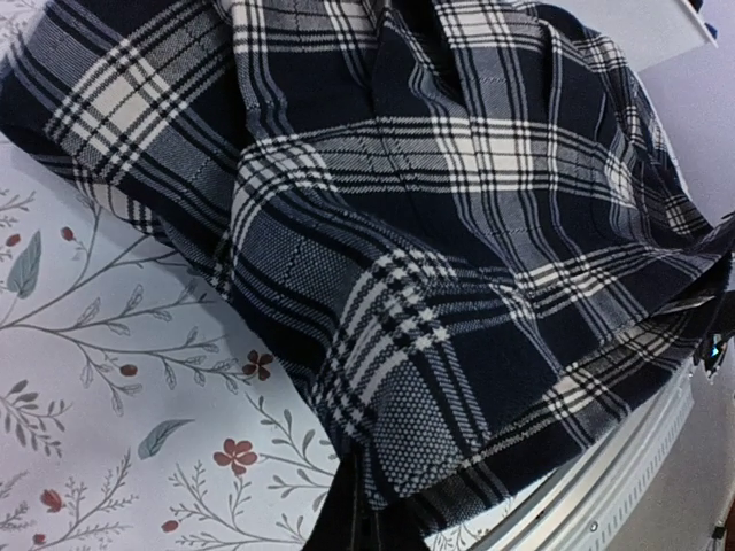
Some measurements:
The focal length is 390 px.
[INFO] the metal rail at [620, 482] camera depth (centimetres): 28.2
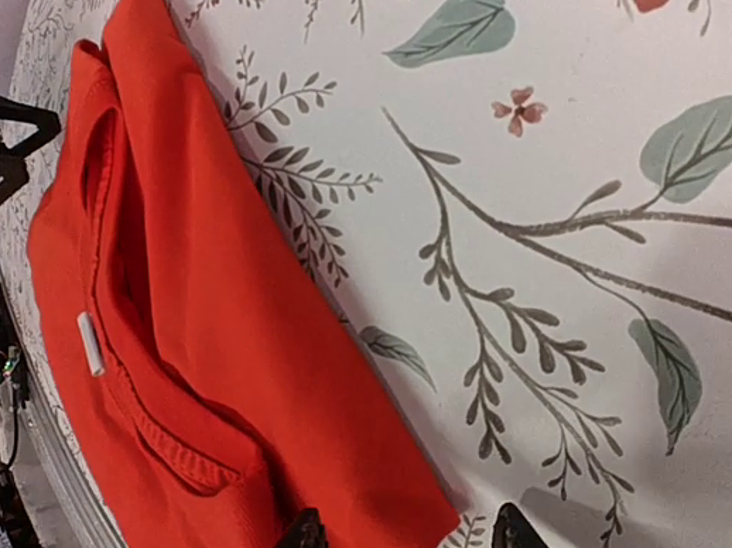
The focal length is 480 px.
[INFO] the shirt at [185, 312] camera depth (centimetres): 14.6
